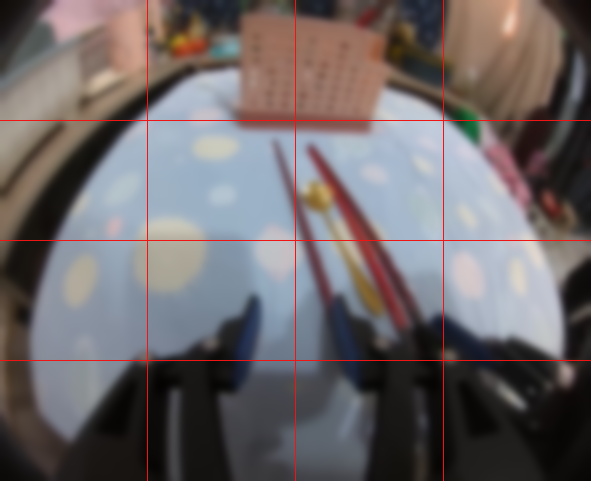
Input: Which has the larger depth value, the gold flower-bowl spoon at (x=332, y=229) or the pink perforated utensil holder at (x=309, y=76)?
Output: Between the gold flower-bowl spoon at (x=332, y=229) and the pink perforated utensil holder at (x=309, y=76), the one lying at greater depth is the pink perforated utensil holder.
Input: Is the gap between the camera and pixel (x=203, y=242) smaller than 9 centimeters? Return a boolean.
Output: False
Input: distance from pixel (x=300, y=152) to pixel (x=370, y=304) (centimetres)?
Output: Measured in 3D, the distance from pixel (x=300, y=152) to pixel (x=370, y=304) is 17.2 centimeters.
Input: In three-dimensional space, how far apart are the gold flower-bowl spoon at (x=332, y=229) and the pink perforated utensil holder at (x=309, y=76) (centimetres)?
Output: The actual distance between the gold flower-bowl spoon at (x=332, y=229) and the pink perforated utensil holder at (x=309, y=76) is close to 17.9 centimeters.
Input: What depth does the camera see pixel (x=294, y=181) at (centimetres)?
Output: The depth of pixel (x=294, y=181) is 20.5 centimeters.
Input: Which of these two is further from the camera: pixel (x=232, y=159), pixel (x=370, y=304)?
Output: Of pixel (x=232, y=159) and pixel (x=370, y=304), the one sitting further away is pixel (x=232, y=159).
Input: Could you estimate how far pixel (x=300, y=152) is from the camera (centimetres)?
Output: The estimated depth of pixel (x=300, y=152) from the camera is 23.4 centimeters.
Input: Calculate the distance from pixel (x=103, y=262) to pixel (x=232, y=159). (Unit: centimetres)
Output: Taking depth into account, pixel (x=103, y=262) and pixel (x=232, y=159) are 15.9 centimeters apart.
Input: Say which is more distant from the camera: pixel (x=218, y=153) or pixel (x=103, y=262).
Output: Comparing pixel (x=218, y=153) with pixel (x=103, y=262), the object at greater depth is pixel (x=218, y=153).
